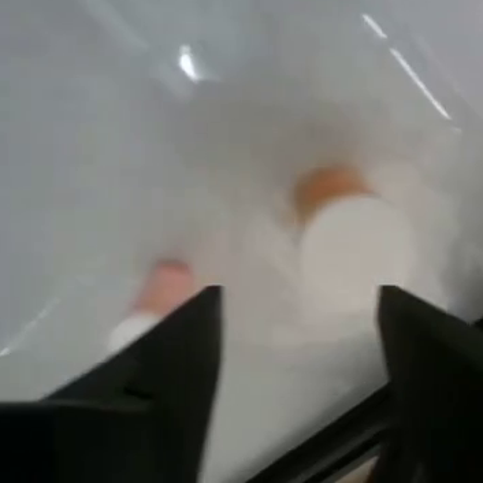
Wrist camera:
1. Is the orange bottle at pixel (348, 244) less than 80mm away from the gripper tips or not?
Yes.
